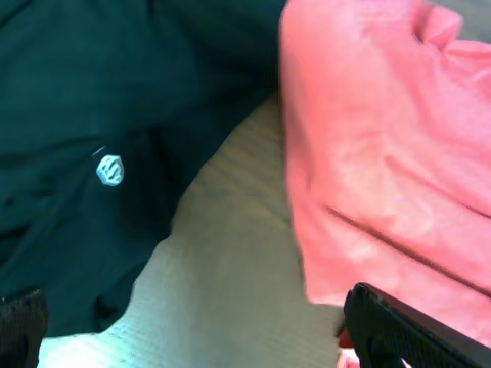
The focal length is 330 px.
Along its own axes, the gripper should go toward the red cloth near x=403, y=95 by 17.5cm right and 1.7cm up.
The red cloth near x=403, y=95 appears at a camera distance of 28.0cm.
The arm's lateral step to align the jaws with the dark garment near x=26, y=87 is 12.7cm left.
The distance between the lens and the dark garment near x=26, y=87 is 24.5cm.
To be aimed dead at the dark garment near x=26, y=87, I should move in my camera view up.
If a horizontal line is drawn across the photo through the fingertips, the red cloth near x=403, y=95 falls above it.
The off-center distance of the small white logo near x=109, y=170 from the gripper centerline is 5.7cm left.
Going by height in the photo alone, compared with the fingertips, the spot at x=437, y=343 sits lower.
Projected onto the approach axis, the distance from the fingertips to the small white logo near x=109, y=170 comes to 12.8cm.
